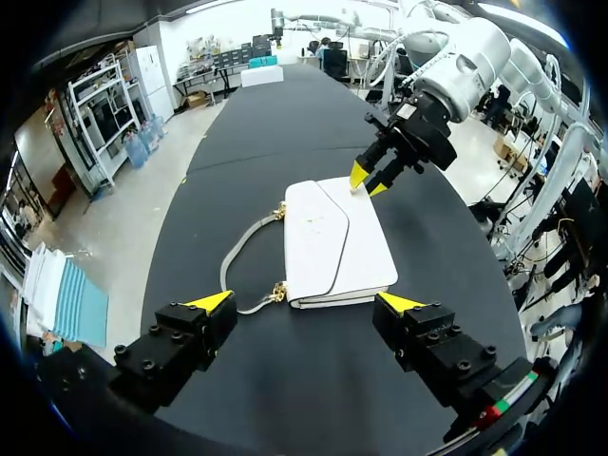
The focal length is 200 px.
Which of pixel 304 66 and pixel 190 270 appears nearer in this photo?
pixel 190 270

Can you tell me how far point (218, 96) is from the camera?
424.6 cm

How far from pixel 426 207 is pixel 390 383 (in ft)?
1.12

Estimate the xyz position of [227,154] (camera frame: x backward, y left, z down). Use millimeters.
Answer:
(-530, 222, -208)

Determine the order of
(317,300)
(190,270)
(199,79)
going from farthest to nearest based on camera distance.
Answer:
1. (199,79)
2. (190,270)
3. (317,300)

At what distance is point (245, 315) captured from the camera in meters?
0.26

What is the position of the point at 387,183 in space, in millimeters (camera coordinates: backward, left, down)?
(-301, -135, -68)

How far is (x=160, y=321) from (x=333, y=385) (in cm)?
23.1

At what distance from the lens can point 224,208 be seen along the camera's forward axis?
39.2cm

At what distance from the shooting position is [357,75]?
396.4 centimetres

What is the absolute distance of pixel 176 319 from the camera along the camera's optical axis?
66 millimetres

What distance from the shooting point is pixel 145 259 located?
4.090 ft

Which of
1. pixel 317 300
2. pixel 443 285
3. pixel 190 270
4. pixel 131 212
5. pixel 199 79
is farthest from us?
pixel 199 79

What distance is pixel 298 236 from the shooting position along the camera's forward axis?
0.28 meters

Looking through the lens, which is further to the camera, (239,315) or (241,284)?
(241,284)

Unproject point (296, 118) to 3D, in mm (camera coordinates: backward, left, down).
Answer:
(-665, 26, -396)

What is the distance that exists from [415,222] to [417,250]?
0.06 meters

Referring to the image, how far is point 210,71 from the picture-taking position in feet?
11.87

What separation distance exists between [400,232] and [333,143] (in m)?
0.32

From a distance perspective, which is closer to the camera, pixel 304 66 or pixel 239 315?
pixel 239 315

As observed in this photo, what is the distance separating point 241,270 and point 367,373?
0.799ft

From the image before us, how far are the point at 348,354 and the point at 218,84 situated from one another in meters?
5.92

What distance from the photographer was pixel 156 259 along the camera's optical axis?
318 millimetres
